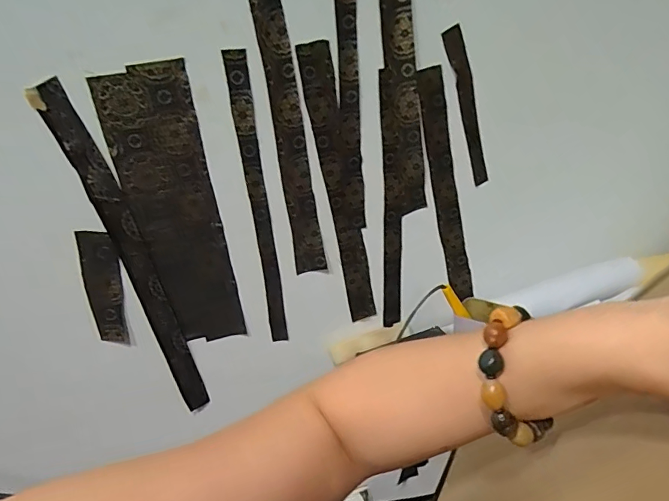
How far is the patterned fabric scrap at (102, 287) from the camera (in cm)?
65.6
